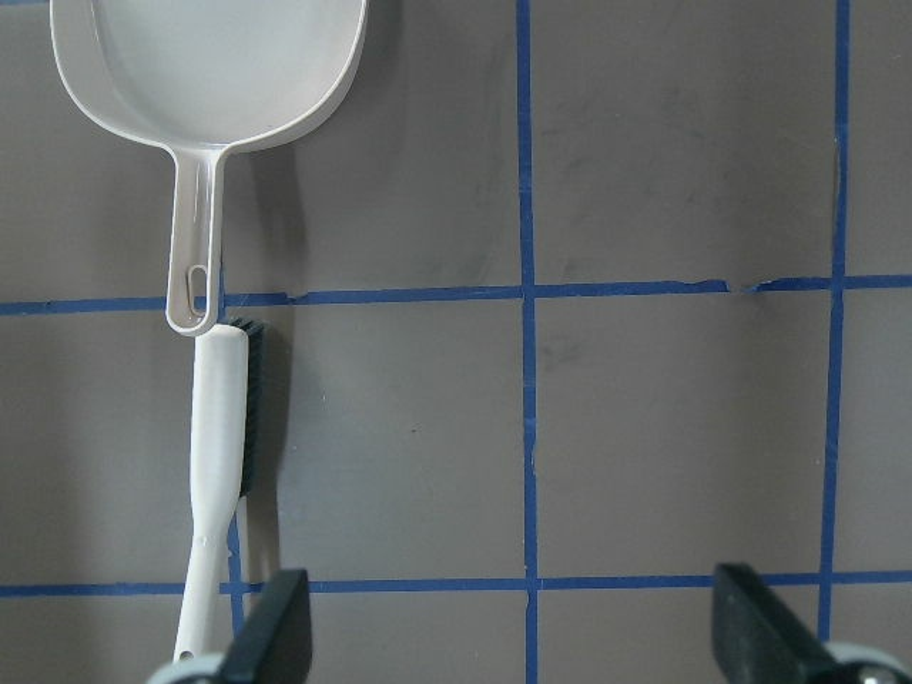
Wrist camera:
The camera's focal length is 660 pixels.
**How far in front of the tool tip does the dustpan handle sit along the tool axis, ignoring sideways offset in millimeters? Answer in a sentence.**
Along the gripper's pointing direction, the dustpan handle lies ahead of the fingertips by 310 millimeters.

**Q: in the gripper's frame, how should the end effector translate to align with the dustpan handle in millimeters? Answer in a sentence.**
Aligning the claw with the dustpan handle in the gripper frame takes 198 millimeters left and 80 millimeters up.

